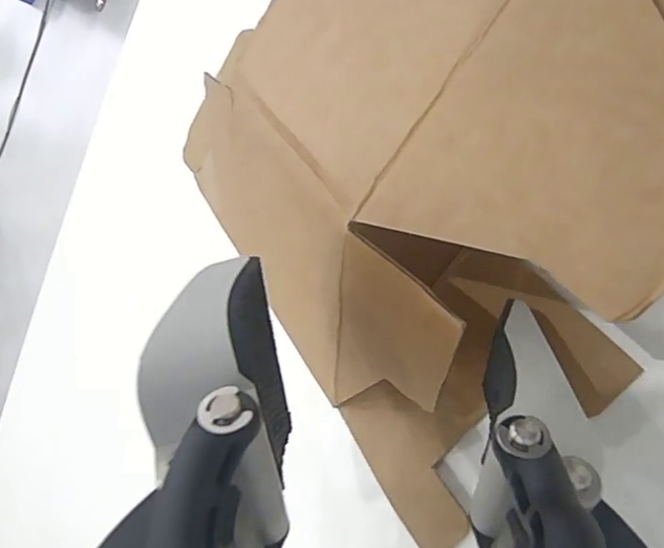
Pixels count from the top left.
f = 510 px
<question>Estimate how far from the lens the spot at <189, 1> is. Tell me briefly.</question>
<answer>Close to 32.8 cm.</answer>
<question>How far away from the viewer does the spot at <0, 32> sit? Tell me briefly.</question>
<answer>Depth: 441.4 cm.</answer>
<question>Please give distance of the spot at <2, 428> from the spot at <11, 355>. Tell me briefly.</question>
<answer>They're about 275.6 cm apart.</answer>
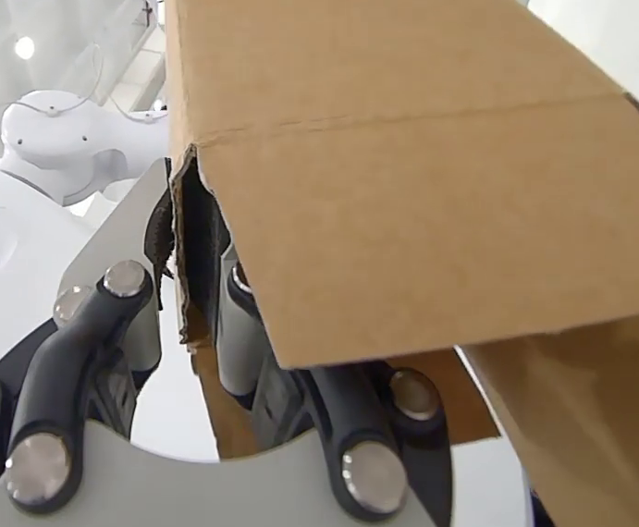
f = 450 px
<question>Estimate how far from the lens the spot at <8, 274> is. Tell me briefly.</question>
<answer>Close to 30.5 cm.</answer>
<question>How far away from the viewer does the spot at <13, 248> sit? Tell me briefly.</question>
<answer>Depth: 31.3 cm.</answer>
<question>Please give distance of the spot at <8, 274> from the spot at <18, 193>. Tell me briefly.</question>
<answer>They're about 8.0 cm apart.</answer>
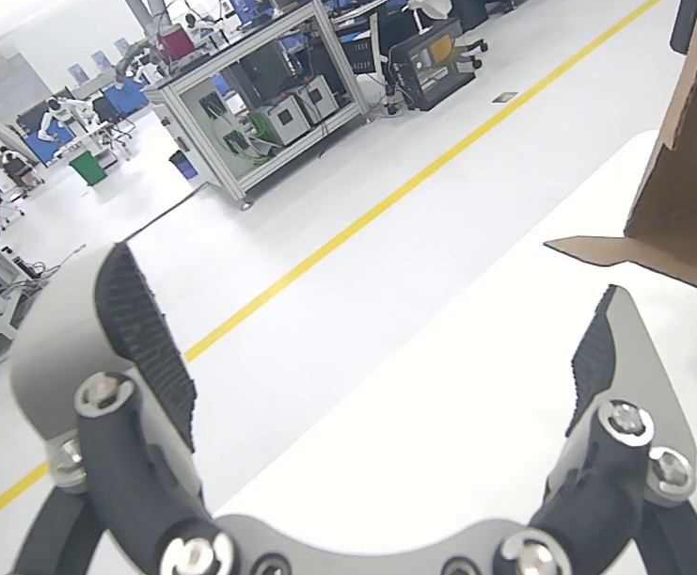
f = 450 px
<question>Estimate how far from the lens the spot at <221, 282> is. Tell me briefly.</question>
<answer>Close to 247.1 cm.</answer>
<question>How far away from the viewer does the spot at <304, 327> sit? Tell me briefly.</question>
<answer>Depth: 186.1 cm.</answer>
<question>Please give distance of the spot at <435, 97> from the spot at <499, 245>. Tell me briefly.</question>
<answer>They're about 167.7 cm apart.</answer>
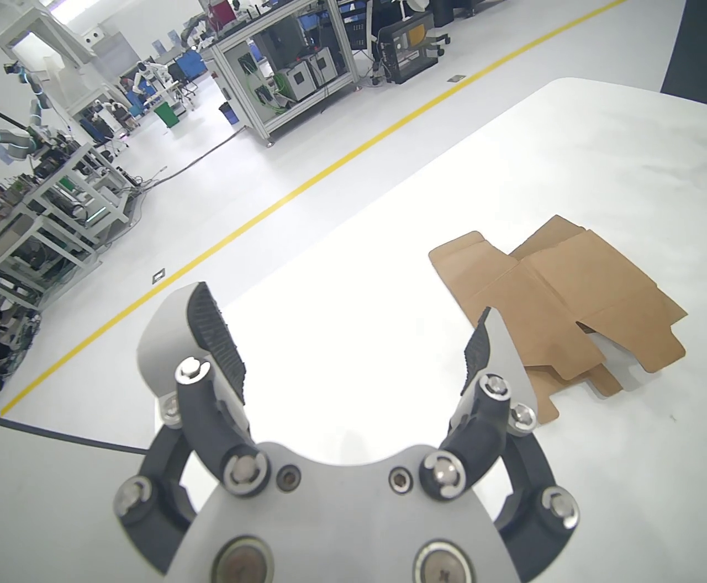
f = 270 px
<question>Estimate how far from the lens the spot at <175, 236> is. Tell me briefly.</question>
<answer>Close to 235.2 cm.</answer>
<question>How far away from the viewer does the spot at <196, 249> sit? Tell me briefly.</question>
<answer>Depth: 206.0 cm.</answer>
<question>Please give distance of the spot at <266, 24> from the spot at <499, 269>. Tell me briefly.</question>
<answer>They're about 302.5 cm apart.</answer>
